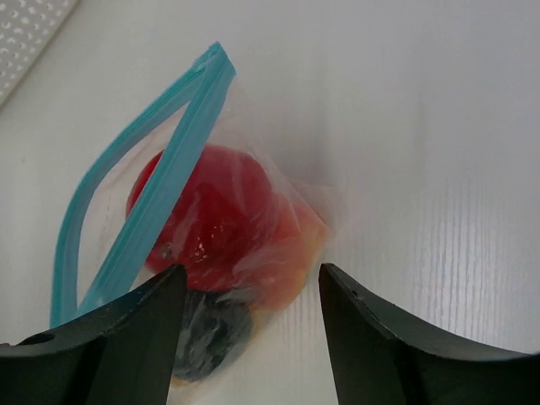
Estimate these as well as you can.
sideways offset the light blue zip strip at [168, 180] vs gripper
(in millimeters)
left 31

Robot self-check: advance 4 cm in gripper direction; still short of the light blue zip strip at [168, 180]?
No

